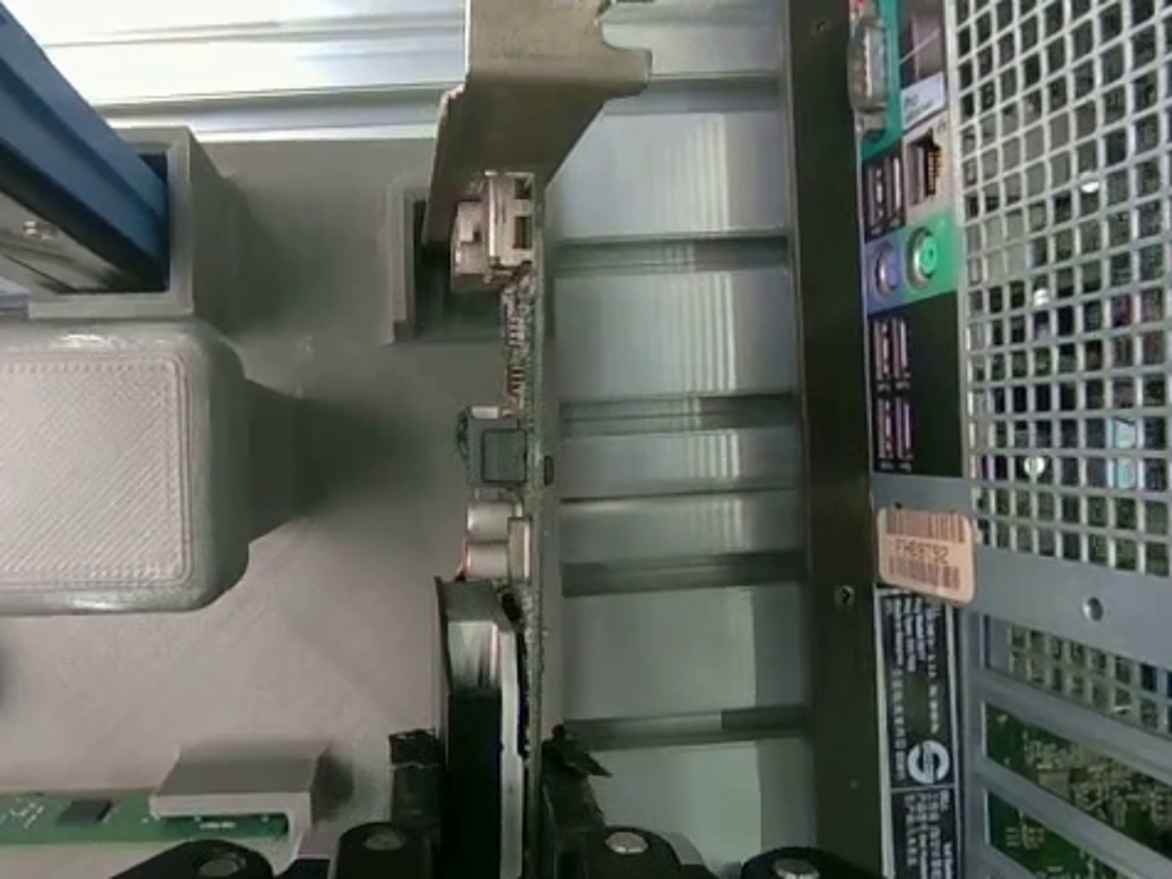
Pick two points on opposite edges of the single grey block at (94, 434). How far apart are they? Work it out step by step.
True size ~ 2.9 cm
Edge pixels: (92, 317), (99, 610)
Size in pixels = sqrt((99 - 92)**2 + (610 - 317)**2) = 293 px
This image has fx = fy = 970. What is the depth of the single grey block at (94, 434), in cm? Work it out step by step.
Depth = focal length * true size / size in pixels = 970 * 2.9 / 293 = 9.6 cm
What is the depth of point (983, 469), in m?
0.186
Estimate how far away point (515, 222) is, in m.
0.142
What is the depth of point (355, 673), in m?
0.239
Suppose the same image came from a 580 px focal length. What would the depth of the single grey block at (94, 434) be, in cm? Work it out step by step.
Depth = focal length * true size / size in pixels = 580 * 2.9 / 293 = 5.7 cm
